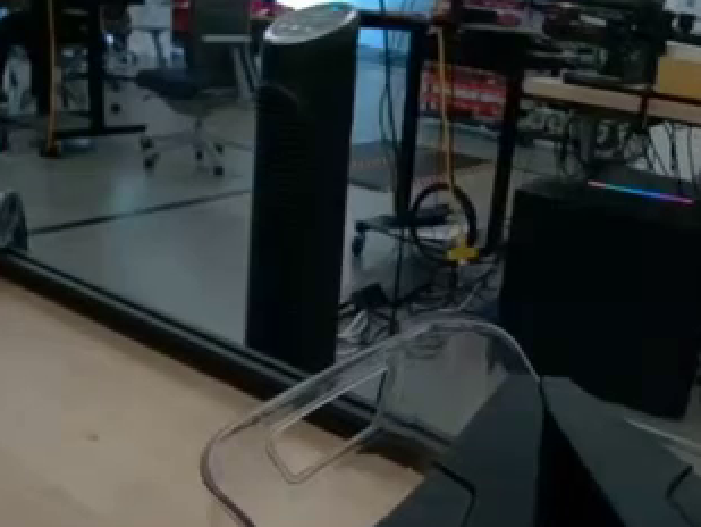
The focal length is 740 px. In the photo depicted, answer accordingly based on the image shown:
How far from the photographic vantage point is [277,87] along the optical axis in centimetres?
102.2

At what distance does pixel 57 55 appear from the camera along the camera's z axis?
14.961ft

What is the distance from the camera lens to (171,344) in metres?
0.524

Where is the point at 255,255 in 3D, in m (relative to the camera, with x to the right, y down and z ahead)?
(-0.136, -0.011, 1.133)

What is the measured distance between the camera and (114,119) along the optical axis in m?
5.011

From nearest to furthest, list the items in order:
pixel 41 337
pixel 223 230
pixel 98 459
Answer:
pixel 98 459 < pixel 41 337 < pixel 223 230

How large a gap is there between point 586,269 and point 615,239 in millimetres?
121

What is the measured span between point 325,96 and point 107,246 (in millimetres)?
2306

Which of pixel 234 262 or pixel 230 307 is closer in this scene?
pixel 230 307

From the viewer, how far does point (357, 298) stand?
2.522 meters

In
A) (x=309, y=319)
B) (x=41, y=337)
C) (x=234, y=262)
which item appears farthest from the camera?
(x=234, y=262)

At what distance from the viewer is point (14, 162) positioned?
4.267m

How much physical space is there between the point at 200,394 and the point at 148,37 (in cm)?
471.8

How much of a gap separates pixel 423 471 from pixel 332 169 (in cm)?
71.1

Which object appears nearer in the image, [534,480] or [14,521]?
[534,480]

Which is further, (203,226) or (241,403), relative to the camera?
(203,226)

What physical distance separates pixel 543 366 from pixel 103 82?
11.596 feet

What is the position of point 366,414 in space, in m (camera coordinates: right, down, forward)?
(0.011, 0.089, 0.435)

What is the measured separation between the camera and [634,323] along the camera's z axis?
196.8cm

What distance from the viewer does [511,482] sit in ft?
0.225

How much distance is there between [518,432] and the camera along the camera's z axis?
0.264ft

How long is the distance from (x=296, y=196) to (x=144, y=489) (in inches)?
28.06

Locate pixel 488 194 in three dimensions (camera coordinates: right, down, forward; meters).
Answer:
(0.588, -0.291, 3.054)
